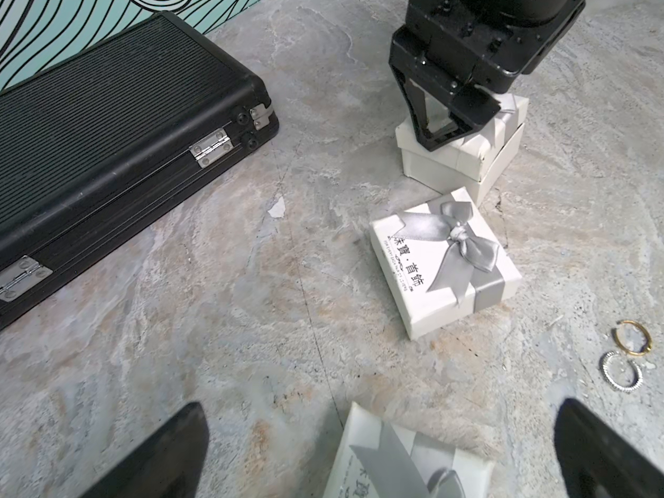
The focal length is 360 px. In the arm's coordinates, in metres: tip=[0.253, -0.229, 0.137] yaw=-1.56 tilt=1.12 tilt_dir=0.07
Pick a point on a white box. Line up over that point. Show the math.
White box: at (393, 462)
Where the gripper would land: (407, 447)
Offset right in the image ≈ -0.007 m
Offset up in the image ≈ -0.006 m
Image right, in the arm's axes = (cos(yaw), sin(yaw)) = (cos(-1.56), sin(-1.56)) = (0.011, -1.000)
Image up, in the arm's axes = (-sin(yaw), cos(yaw)) = (1.000, 0.011)
Move = offset right × image right + offset up × image up = -0.007 × (0.011, -1.000) + (-0.006) × (1.000, 0.011) = (-0.006, 0.007) m
New position = tip + move = (0.253, -0.229) + (-0.006, 0.007) = (0.247, -0.222) m
Length of the move = √((-0.006)² + 0.007²) = 0.009 m
Already lined up (within 0.02 m)? 0.009 < 0.02, so yes
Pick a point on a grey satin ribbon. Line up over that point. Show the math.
Grey satin ribbon: at (417, 485)
Where the gripper would land: (407, 447)
Offset right in the image ≈ 0.004 m
Offset up in the image ≈ -0.013 m
Image right, in the arm's axes = (cos(yaw), sin(yaw)) = (cos(-1.56), sin(-1.56)) = (0.011, -1.000)
Image up, in the arm's axes = (-sin(yaw), cos(yaw)) = (1.000, 0.011)
Move = offset right × image right + offset up × image up = 0.004 × (0.011, -1.000) + (-0.013) × (1.000, 0.011) = (-0.013, -0.004) m
New position = tip + move = (0.253, -0.229) + (-0.013, -0.004) = (0.240, -0.233) m
Length of the move = √((-0.013)² + (-0.004)²) = 0.014 m
Already lined up (within 0.02 m)? 0.014 < 0.02, so yes
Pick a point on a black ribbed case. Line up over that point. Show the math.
Black ribbed case: at (19, 190)
Where the gripper would land: (407, 447)
Offset right in the image ≈ -0.285 m
Offset up in the image ≈ 0.157 m
Image right, in the arm's axes = (cos(yaw), sin(yaw)) = (cos(-1.56), sin(-1.56)) = (0.011, -1.000)
Image up, in the arm's axes = (-sin(yaw), cos(yaw)) = (1.000, 0.011)
Move = offset right × image right + offset up × image up = -0.285 × (0.011, -1.000) + 0.157 × (1.000, 0.011) = (0.154, 0.287) m
New position = tip + move = (0.253, -0.229) + (0.154, 0.287) = (0.407, 0.058) m
Length of the move = √(0.154² + 0.287²) = 0.326 m
Already lined up (within 0.02 m)? 0.326 ≥ 0.02, so no
